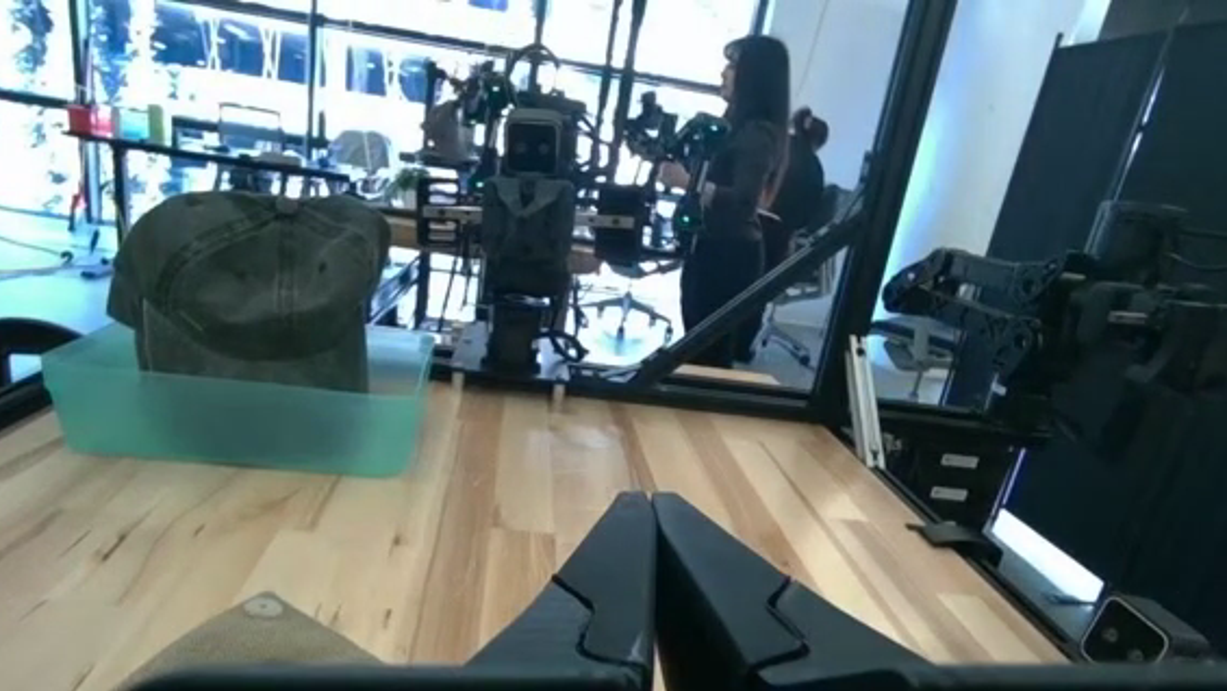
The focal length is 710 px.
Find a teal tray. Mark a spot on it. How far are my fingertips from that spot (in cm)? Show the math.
Where the fingertips would meet: pixel (658, 521), depth ~ 11.0 cm
Teal tray: pixel (242, 413), depth ~ 49.3 cm
Forward = object depth - fingertip depth = 49.3 - 11.0 = 38.3 cm
Right of the fingertips ~ -25.7 cm
Down from the fingertips ~ -0.8 cm
Straight-line distance = sqrt(forward**2 + right**2 + down**2) = sqrt(38.3**2 + (-25.7)**2 + (-0.8)**2) = 46.1 cm
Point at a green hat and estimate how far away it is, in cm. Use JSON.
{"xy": [250, 283], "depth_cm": 53.2}
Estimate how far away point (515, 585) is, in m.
0.423
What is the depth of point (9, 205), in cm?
397.2
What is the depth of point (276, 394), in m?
0.490
